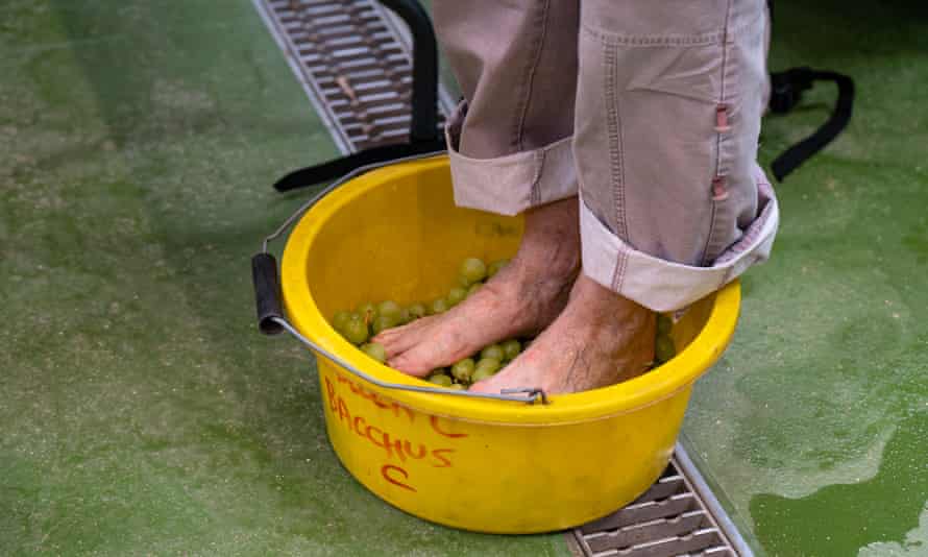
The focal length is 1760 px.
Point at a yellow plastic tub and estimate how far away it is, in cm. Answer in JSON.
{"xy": [469, 432], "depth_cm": 144.1}
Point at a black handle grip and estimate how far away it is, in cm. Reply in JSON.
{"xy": [267, 293], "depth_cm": 152.8}
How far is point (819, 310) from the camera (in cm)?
178.5
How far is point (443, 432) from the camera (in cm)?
144.9
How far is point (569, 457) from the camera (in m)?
1.47
